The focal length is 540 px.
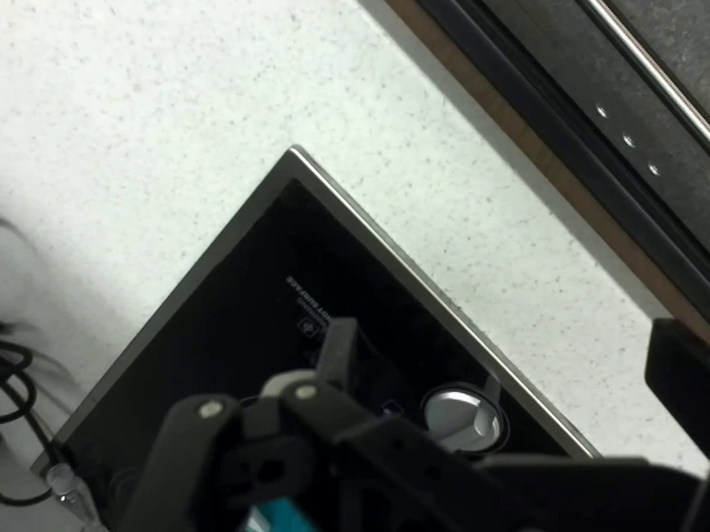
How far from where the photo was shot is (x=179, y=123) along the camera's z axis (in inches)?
11.24

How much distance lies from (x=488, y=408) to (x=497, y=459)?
195 millimetres

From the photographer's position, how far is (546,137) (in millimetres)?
336

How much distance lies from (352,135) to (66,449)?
433 millimetres

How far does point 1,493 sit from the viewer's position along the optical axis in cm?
58.3

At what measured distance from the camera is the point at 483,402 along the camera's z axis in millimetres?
281

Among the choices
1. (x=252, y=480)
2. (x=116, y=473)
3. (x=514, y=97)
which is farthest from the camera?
(x=116, y=473)

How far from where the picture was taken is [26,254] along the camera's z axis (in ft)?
1.30

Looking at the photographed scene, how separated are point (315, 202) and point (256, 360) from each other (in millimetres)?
125

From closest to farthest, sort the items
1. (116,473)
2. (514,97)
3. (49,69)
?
(49,69) < (514,97) < (116,473)

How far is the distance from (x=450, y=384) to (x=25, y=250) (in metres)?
0.31

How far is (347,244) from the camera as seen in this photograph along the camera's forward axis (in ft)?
0.90

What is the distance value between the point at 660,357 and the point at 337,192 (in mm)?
159

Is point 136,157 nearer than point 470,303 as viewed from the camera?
No

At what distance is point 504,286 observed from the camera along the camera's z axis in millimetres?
253

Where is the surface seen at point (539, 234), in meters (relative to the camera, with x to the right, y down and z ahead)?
(0.081, -0.014, 0.233)

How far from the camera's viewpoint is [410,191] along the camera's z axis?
24.9cm

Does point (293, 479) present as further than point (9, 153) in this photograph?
No

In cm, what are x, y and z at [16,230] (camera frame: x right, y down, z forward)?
(-22.9, -2.4, 38.7)

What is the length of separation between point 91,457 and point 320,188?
384 mm

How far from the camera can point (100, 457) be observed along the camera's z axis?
0.49m

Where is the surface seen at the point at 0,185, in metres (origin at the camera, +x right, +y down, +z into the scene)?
(-0.229, -0.052, 0.371)

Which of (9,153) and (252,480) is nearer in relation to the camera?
(252,480)
